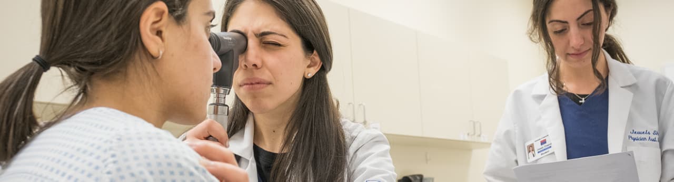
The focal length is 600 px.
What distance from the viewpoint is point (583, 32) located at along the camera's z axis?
6.29 feet

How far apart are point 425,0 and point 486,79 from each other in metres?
0.75

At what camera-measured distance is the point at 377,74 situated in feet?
11.3

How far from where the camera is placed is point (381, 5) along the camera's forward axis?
414 centimetres

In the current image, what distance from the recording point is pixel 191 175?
2.13 feet

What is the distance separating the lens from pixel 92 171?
61 centimetres

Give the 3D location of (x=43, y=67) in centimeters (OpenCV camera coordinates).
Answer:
(-38, -3, 78)

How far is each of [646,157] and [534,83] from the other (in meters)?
0.47

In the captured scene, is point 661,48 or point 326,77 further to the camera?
point 661,48

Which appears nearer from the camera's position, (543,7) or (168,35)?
(168,35)

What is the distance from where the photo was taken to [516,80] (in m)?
5.33

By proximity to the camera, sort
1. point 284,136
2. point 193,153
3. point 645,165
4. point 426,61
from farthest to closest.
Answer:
point 426,61, point 645,165, point 284,136, point 193,153

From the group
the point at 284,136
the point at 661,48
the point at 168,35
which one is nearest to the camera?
the point at 168,35

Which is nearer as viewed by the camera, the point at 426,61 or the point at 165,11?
the point at 165,11

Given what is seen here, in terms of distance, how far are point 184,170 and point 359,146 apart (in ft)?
2.93

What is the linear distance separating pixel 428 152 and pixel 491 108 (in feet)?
1.90

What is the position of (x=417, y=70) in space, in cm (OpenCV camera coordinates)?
(51, -13, 380)

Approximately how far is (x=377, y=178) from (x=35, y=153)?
83 cm

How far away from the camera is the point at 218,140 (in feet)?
3.65

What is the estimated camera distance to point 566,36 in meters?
1.95

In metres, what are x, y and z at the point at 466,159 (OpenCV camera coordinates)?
(1.06, 0.55, 4.90)

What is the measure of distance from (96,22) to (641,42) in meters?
5.24

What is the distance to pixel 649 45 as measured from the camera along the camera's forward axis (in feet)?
16.6
